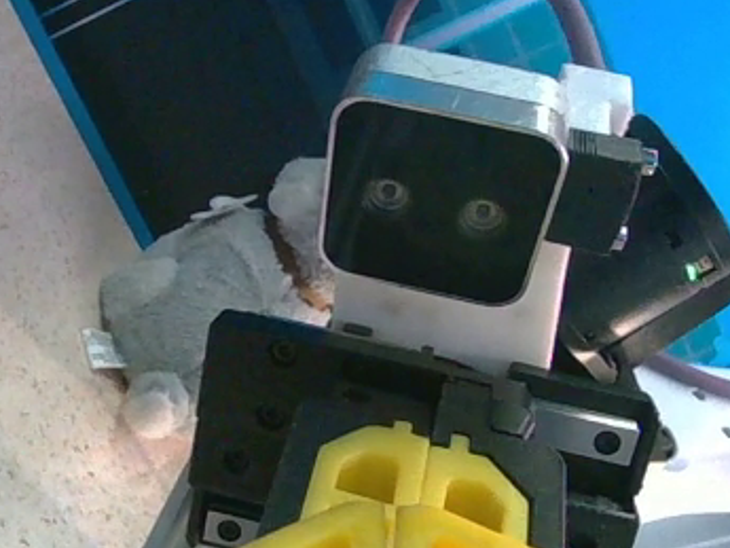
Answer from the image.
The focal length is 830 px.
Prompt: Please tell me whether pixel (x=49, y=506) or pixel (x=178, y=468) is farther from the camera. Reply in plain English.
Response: Pixel (x=178, y=468) is deeper.

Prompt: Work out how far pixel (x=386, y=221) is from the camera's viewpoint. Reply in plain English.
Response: 15.7 centimeters, roughly.

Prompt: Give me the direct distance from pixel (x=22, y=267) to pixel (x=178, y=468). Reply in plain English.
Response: About 16.6 centimeters.

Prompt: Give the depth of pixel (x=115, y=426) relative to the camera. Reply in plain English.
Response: It's 48.4 centimeters away.

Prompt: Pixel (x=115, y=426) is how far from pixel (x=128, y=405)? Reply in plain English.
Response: 1.9 centimeters or so.

